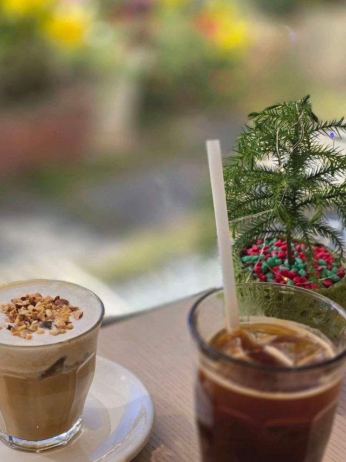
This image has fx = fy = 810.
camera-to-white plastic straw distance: 46.6cm.
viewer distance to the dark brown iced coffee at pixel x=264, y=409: 43.7cm.
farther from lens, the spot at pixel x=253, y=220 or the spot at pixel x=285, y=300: The spot at pixel x=253, y=220.
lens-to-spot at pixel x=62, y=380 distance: 56.0cm.
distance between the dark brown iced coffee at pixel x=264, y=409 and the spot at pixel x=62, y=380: 17.5cm.
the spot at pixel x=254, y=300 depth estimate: 50.7cm.
